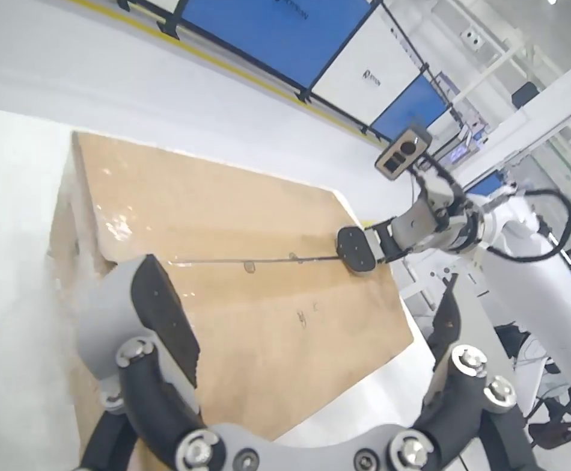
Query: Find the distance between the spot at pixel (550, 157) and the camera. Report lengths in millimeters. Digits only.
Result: 6864
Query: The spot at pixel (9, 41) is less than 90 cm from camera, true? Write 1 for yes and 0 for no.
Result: 0
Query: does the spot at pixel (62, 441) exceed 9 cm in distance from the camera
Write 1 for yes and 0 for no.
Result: 1
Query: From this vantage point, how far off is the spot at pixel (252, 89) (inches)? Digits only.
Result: 97.8
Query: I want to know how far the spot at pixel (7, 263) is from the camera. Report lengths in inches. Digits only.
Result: 10.8
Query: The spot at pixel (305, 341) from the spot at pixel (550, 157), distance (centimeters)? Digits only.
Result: 979.8
